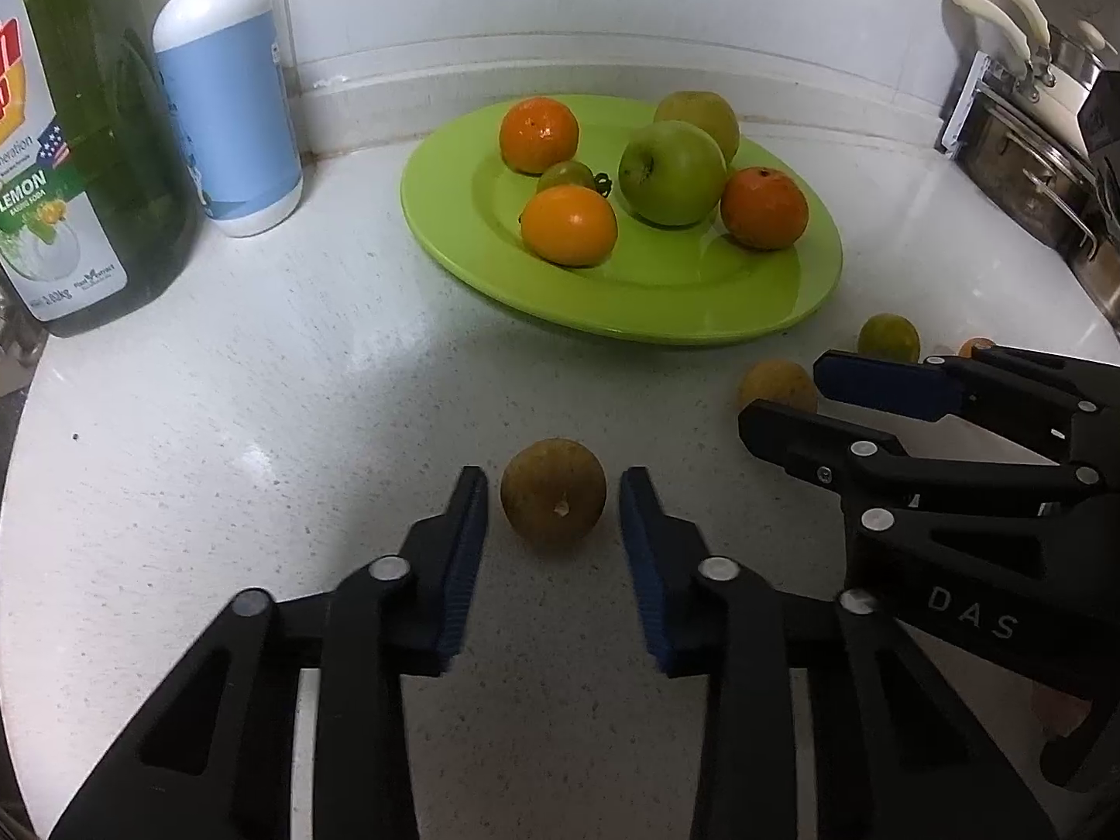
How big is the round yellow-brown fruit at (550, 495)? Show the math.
Actual size ≈ 2.8 cm
Edge pixels: (515, 531), (593, 453)
Size in pixels = √((593 − 515)² + (531 − 453)²) = 110 px
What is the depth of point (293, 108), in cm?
23.0
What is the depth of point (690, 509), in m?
0.134
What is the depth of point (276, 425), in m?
0.142
